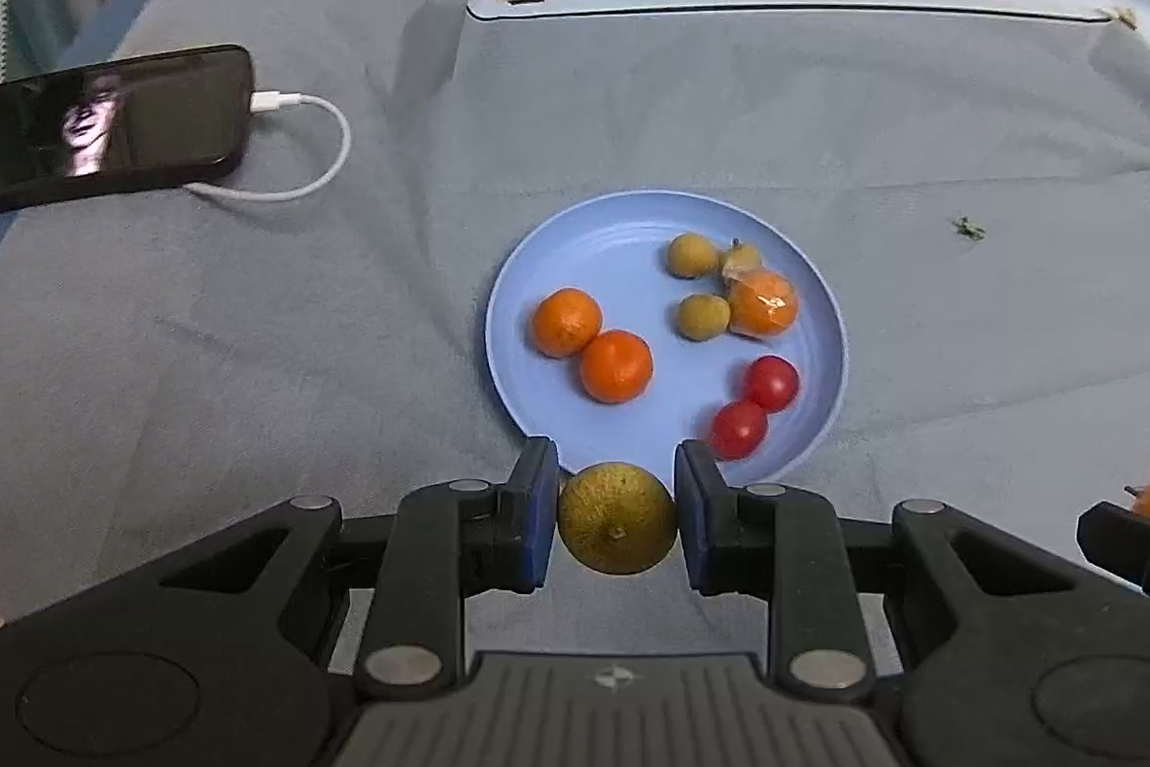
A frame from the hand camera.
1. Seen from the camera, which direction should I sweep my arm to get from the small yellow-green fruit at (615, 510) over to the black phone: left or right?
Left
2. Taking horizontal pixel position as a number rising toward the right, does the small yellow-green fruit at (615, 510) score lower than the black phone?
No
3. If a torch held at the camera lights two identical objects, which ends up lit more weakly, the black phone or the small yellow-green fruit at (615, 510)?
The black phone
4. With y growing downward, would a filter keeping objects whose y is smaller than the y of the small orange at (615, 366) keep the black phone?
Yes
